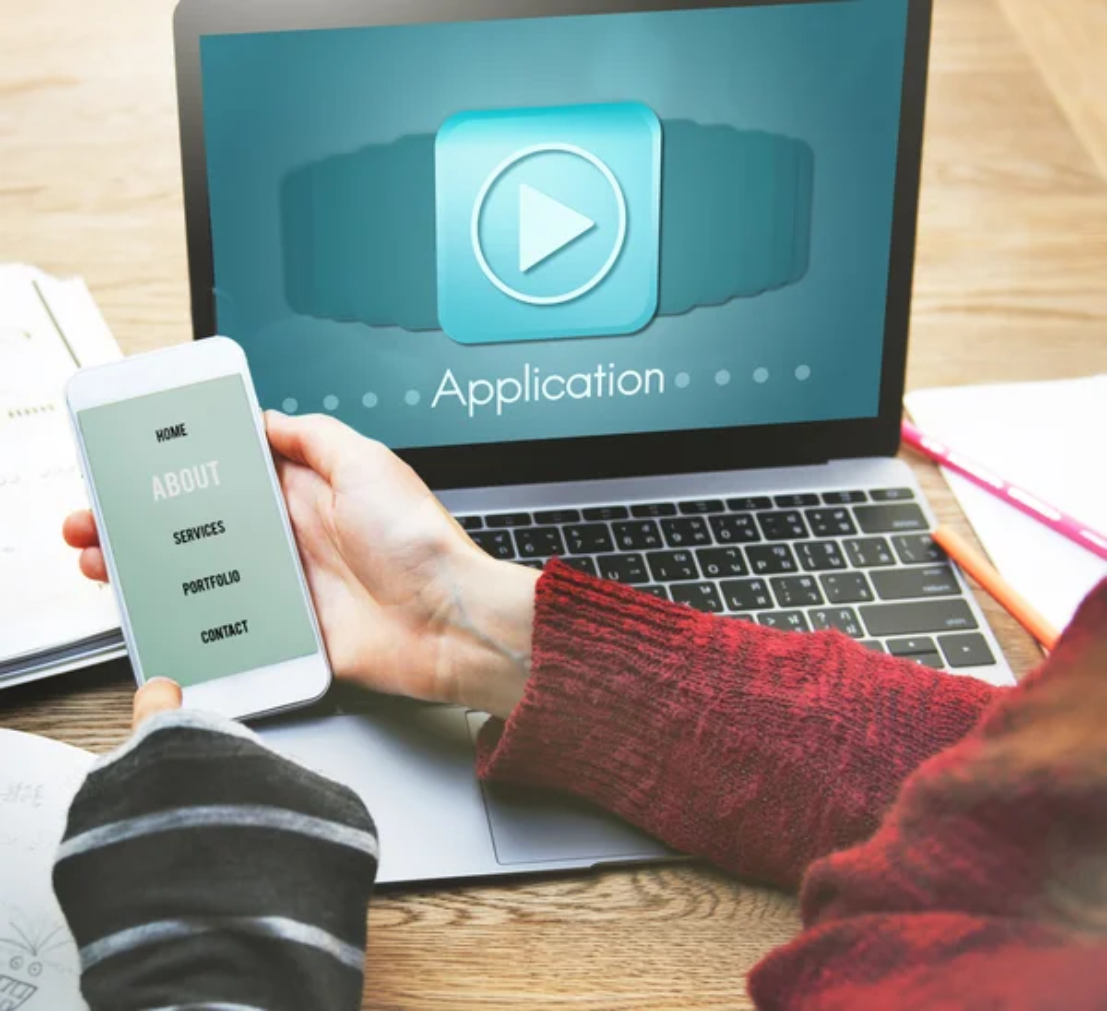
[request] the depth at the laptop keyboard key seen at (917, 617) (inches)? Leave out the unit.
[reply] 31.4
[request] the depth at the laptop keyboard (inches)? Leave out the unit.
[reply] 32.0
[request] the depth at the pen on desk seen at (997, 587) (inches)? Leave out the unit.
[reply] 32.0
[request] the depth at the smartphone (inches)? Leave out the unit.
[reply] 29.8
[request] Planning a pinch grasp on the smartphone: how wide is it (inches)? Leave out the unit.
[reply] 2.5
[request] how long is the smartphone actually, not in the image
I need it in inches. Leave out the unit.
[reply] 5.1
